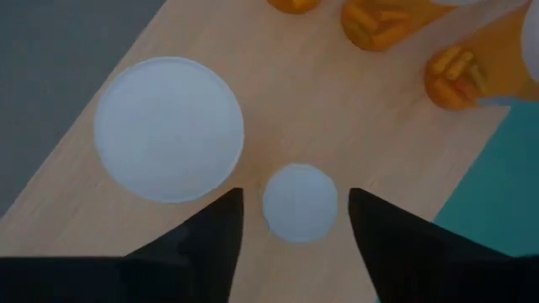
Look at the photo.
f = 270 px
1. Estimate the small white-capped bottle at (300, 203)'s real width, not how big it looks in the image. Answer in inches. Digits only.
1.0
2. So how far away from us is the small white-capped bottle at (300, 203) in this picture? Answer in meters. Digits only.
0.089
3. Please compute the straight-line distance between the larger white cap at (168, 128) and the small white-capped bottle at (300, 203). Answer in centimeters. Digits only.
4.7
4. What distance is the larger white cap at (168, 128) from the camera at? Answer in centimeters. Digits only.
7.7
